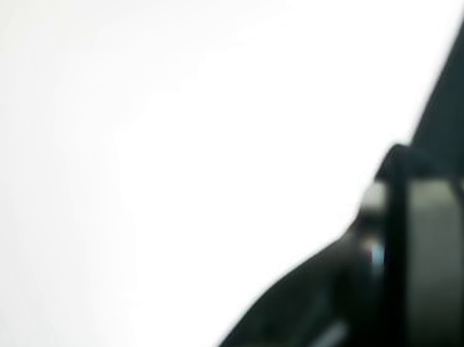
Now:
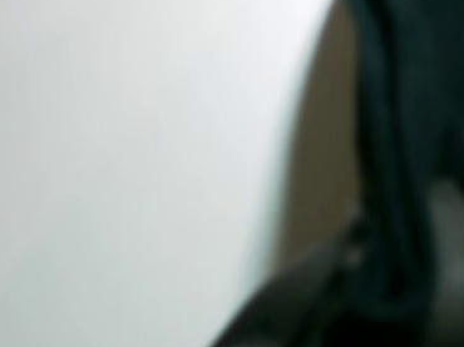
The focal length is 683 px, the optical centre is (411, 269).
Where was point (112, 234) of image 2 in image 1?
out of view
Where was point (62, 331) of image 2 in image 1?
out of view
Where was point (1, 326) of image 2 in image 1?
out of view
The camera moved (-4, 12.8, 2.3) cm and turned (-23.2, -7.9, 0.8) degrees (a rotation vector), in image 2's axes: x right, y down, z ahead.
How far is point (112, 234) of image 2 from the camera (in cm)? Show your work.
In image 1: out of view, so can't triangulate
Depth by eye ≈ 14.5 cm
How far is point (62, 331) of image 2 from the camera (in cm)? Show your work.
In image 1: out of view, so can't triangulate
Depth by eye ≈ 14.1 cm
